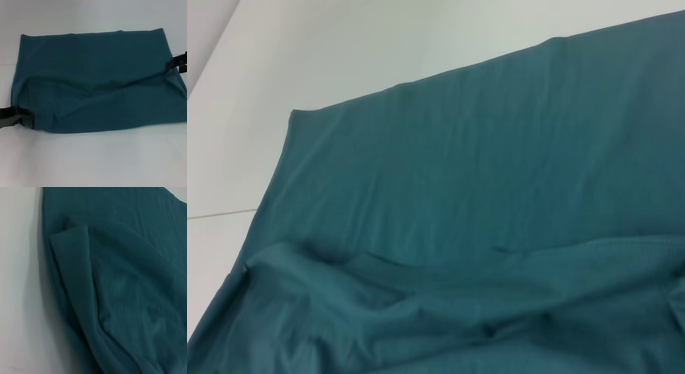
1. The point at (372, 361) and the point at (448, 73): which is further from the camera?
the point at (448, 73)
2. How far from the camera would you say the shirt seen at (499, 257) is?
~37.8 cm
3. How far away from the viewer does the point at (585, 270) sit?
~33.6 cm
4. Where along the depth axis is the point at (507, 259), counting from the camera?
~37.4 cm
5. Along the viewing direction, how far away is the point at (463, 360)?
~35.1 cm
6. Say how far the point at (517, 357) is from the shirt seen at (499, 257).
~7.9 cm
